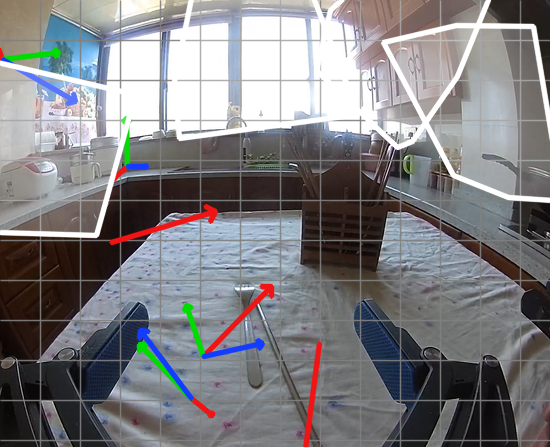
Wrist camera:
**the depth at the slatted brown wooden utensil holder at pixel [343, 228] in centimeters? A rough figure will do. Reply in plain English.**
The camera is 41 cm from the slatted brown wooden utensil holder at pixel [343, 228].

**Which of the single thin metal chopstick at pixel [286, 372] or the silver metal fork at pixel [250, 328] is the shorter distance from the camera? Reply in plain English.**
Going with the single thin metal chopstick.

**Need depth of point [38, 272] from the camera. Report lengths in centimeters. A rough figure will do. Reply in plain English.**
Close to 62 cm.

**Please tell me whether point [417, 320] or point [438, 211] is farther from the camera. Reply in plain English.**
That's point [438, 211].

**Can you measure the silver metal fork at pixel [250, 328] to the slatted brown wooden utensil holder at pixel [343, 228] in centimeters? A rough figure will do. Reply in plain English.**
Looks like 23 cm.

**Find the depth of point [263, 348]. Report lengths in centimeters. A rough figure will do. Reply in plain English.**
The camera is 24 cm from point [263, 348].

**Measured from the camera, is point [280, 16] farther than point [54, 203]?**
yes

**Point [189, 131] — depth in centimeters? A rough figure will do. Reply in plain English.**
I'd say 199 cm.

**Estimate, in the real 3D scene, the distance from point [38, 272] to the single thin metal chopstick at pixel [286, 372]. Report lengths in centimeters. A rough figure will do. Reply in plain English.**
Roughly 101 cm in a straight line.

